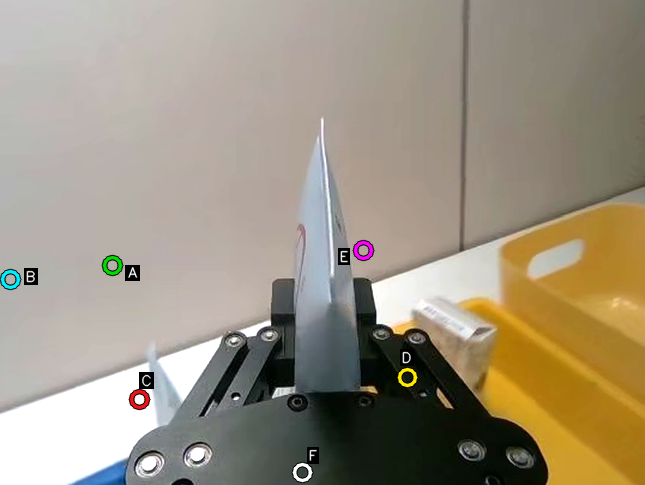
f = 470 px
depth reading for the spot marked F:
0.102 m
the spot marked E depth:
0.567 m
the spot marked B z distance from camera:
0.394 m
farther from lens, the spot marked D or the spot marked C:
the spot marked C
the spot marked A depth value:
0.433 m
